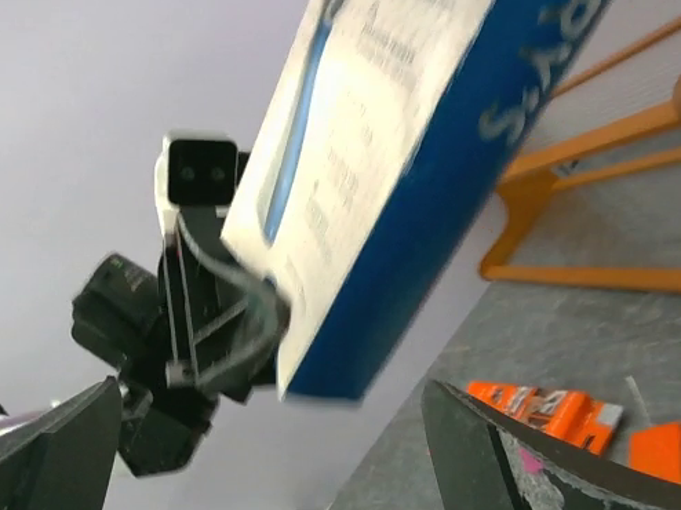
In camera coordinates, the orange Gillette pack @ x=571, y=416 has a depth of 452 millimeters.
Compared with the fingertips, the orange Gillette pack @ x=571, y=416 sits off to the side by 250 millimeters right.
